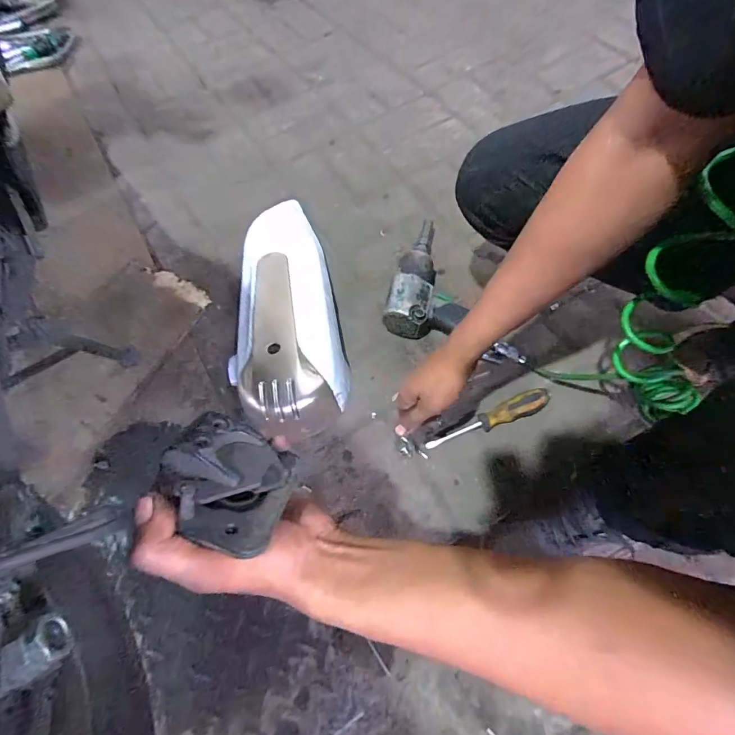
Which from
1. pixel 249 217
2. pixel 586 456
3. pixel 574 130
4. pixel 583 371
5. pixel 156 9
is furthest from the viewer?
pixel 156 9

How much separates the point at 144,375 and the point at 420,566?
0.59 meters

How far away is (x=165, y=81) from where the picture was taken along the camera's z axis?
3.464 ft

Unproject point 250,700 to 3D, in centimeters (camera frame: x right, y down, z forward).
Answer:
(-13.4, 38.3, 45.8)

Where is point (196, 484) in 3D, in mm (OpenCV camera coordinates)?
(-96, 66, 225)

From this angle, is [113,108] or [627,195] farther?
[113,108]

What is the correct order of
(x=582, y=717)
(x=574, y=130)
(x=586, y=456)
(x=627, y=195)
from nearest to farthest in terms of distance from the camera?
(x=582, y=717) → (x=627, y=195) → (x=574, y=130) → (x=586, y=456)

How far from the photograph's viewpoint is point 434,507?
55.9 centimetres

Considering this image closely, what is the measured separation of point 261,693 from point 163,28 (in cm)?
158.0

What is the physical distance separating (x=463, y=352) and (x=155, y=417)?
19.71 inches

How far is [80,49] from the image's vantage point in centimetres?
119.0

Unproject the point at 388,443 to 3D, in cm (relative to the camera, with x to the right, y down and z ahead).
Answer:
(3.2, 11.6, 61.4)

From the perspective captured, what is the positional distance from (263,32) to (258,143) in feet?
1.51

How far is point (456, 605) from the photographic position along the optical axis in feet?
0.76

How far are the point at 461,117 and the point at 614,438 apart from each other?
0.78 metres

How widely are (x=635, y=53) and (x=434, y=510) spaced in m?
1.12

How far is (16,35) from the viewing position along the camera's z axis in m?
1.17

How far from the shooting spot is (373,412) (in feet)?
2.07

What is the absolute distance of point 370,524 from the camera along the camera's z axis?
0.55 m

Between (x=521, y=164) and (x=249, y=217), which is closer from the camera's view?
(x=521, y=164)

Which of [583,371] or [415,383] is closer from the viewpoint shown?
[415,383]

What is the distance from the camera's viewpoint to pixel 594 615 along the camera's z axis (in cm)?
21.4

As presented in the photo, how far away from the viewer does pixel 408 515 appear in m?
0.55
